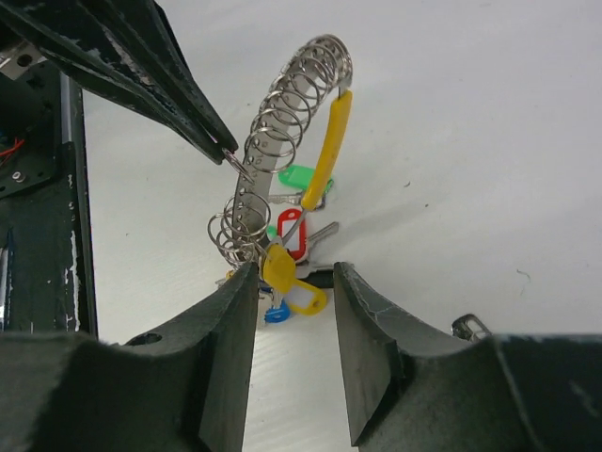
Query: Estimate how far from the lens the spot at pixel <153, 32> is. I need it in cm. Round it. Format: JSON
Result: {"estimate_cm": 12}
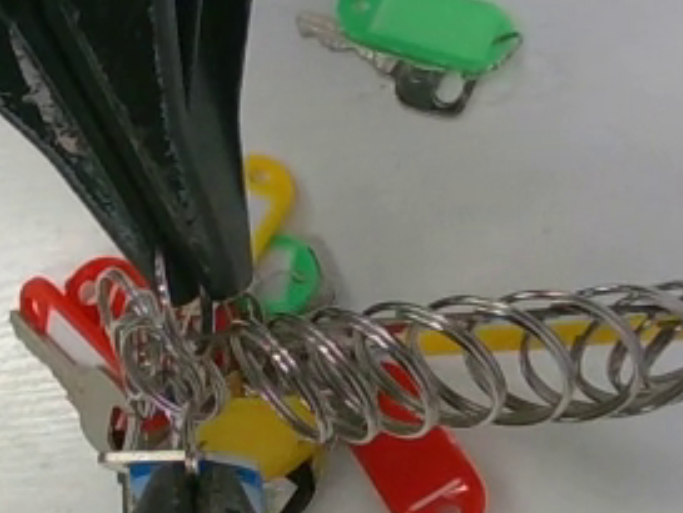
Query: Estimate how far from the lens the spot at pixel <173, 106> is. I need it in cm. Round it. Format: JSON
Result: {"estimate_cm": 12}
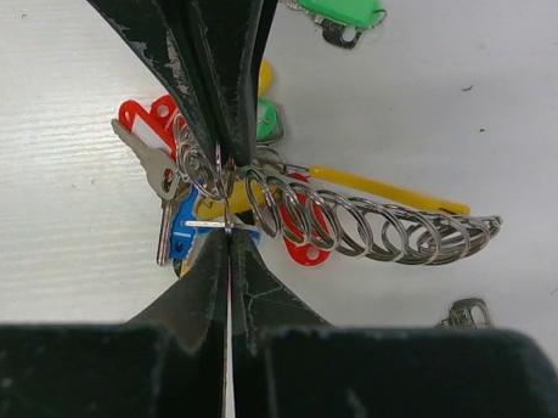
Query: Estimate how far from the lens the spot at pixel <433, 120> is. I need it in cm. Round it. Format: JSON
Result: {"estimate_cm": 25}
